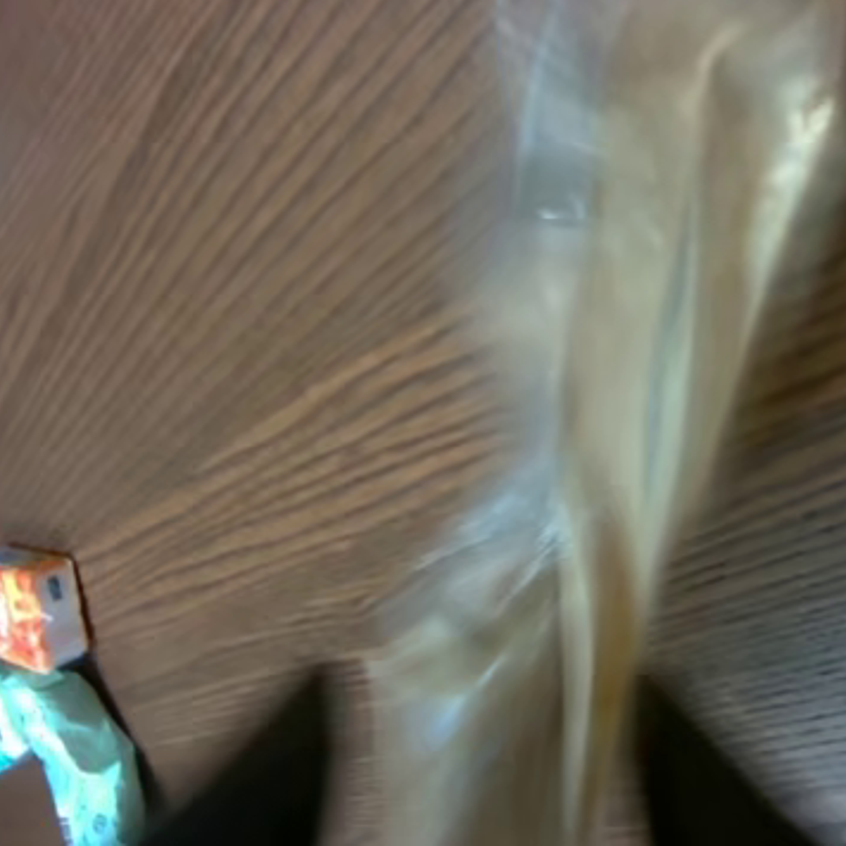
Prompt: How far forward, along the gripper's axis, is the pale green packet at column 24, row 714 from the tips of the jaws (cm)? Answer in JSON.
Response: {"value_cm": 22.8}

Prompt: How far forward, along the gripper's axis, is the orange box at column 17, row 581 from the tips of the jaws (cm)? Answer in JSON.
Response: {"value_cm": 23.3}

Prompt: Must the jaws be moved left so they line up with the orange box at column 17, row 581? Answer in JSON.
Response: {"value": true}

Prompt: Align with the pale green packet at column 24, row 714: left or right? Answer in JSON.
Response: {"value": "left"}

